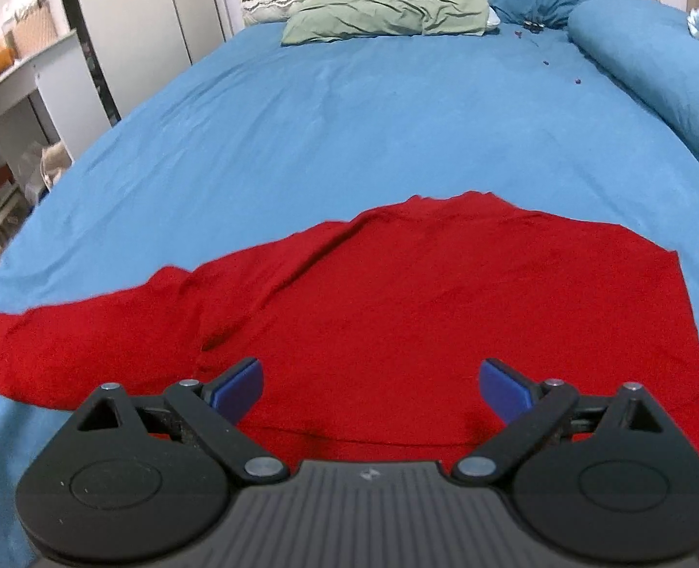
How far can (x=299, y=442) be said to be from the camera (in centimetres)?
22.1

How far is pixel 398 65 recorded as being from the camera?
760 millimetres

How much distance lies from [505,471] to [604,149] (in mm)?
583

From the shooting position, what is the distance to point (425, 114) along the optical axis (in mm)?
545

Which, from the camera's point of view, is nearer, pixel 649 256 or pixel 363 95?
pixel 649 256

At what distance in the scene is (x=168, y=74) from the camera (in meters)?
1.102

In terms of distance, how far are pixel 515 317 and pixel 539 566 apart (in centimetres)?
25.4

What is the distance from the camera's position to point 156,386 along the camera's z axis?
0.853 feet

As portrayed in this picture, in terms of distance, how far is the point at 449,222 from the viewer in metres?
0.347

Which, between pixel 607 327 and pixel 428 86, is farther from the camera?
pixel 428 86

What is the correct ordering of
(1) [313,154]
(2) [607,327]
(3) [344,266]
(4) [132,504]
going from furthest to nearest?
1. (1) [313,154]
2. (3) [344,266]
3. (2) [607,327]
4. (4) [132,504]

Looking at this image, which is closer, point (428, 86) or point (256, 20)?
point (428, 86)

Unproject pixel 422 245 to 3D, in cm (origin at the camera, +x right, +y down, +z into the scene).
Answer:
(6.7, -3.5, 33.0)

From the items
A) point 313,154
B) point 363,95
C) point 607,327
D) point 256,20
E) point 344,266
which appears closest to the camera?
point 607,327

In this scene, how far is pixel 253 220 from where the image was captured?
1.289 ft

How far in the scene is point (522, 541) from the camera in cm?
3.8

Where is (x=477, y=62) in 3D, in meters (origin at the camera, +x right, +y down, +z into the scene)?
(0.308, -0.550, 0.736)

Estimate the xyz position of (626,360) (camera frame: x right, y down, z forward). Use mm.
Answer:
(214, 60, 217)

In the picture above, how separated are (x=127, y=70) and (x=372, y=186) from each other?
3.571ft

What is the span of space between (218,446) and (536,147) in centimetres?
53.6

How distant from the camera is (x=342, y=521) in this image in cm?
4.6

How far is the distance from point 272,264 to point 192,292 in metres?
0.085

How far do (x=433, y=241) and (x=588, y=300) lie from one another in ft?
0.504
